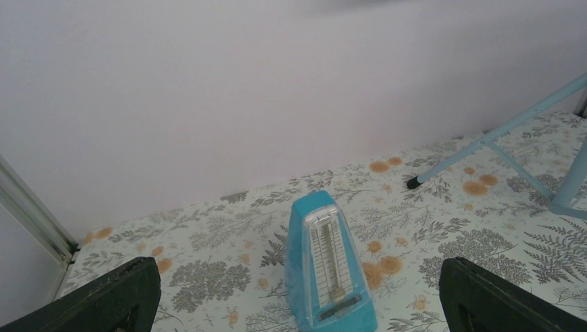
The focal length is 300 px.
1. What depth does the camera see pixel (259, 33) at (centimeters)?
It's 46.7 centimeters away.
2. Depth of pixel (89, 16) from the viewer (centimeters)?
About 40.4 centimeters from the camera.
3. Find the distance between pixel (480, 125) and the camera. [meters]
About 0.686 meters from the camera.
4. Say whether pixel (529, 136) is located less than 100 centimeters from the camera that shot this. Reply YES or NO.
YES
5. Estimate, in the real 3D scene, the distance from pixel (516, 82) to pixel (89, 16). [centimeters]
Estimated: 79.7 centimeters.
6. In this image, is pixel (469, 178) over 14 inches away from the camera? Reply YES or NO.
YES
